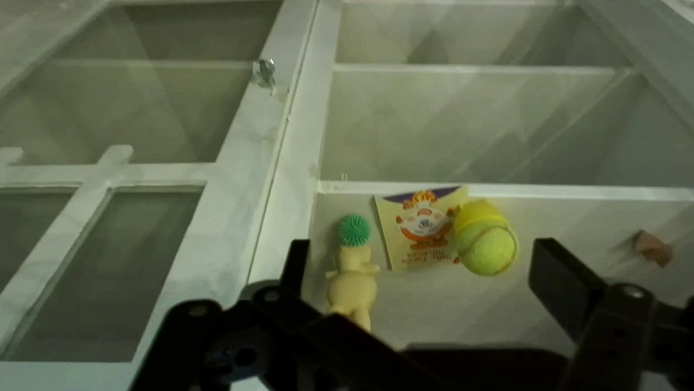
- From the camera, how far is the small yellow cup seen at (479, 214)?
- 17.3 in from the camera.
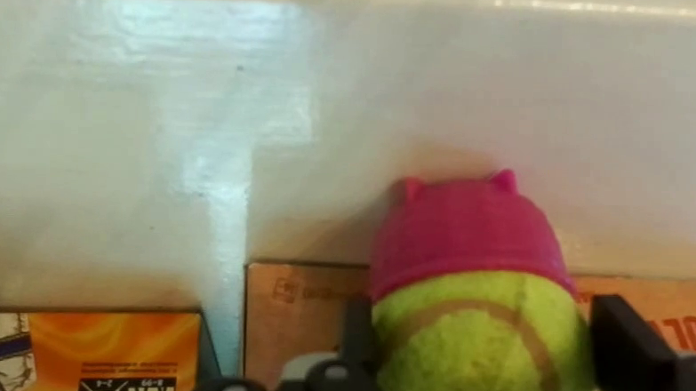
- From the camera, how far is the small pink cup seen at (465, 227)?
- 6.6 in from the camera.
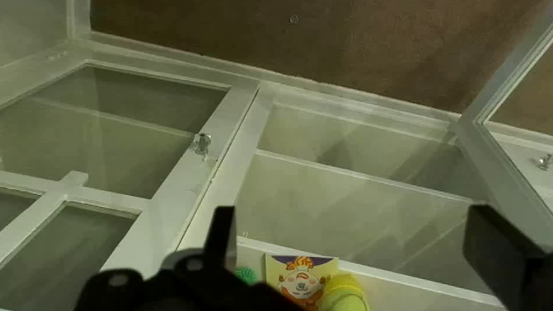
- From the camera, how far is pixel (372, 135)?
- 43.3 in from the camera.
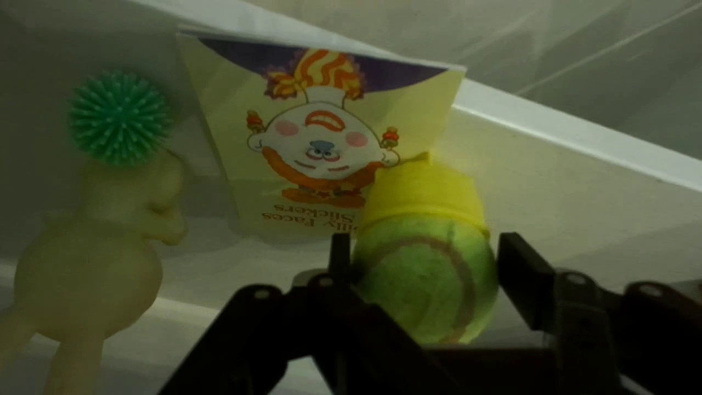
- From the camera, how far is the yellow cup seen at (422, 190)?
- 6.6 in from the camera.
